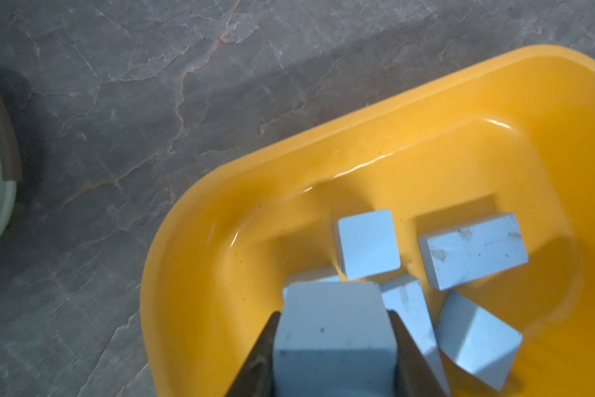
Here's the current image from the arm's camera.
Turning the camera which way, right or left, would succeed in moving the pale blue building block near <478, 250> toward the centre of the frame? Right
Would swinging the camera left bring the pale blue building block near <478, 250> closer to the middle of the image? No
